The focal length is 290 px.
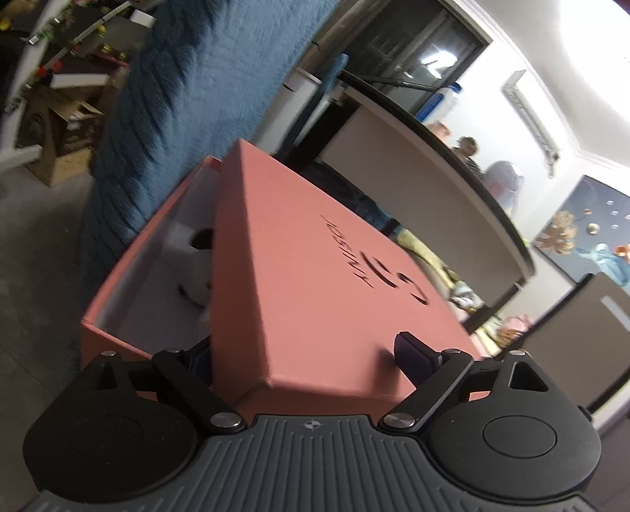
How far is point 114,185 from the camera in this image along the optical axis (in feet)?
0.475

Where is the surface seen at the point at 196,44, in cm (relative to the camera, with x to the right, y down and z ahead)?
(-5.8, -11.3, 11.1)

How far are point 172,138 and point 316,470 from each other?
0.180 meters

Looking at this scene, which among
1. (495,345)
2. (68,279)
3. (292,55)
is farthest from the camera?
(495,345)

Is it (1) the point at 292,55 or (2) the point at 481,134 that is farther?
(2) the point at 481,134

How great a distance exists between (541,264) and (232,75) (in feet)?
9.069

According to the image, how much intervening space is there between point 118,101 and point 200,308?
22.4cm

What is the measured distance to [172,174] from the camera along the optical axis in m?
0.208

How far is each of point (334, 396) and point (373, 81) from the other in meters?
2.448

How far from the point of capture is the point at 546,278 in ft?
6.251

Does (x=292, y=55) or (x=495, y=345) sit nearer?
(x=292, y=55)

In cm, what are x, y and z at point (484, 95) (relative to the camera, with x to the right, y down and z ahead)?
(150.0, -147.4, 192.3)

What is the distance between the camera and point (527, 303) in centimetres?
198.0

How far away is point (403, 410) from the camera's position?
6.6 centimetres

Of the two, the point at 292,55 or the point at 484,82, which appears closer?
the point at 292,55

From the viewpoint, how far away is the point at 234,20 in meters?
0.121

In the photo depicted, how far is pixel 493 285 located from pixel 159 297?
0.785 m

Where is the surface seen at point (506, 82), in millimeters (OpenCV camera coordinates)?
(1739, -1632, 1805)

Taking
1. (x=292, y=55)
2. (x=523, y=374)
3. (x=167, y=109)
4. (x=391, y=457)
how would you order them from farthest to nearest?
(x=292, y=55) > (x=167, y=109) > (x=523, y=374) > (x=391, y=457)

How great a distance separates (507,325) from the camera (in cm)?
131.4

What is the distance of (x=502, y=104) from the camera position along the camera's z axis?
1.924m

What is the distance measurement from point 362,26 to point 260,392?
2.674 m

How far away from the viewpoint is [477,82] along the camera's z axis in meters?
1.877
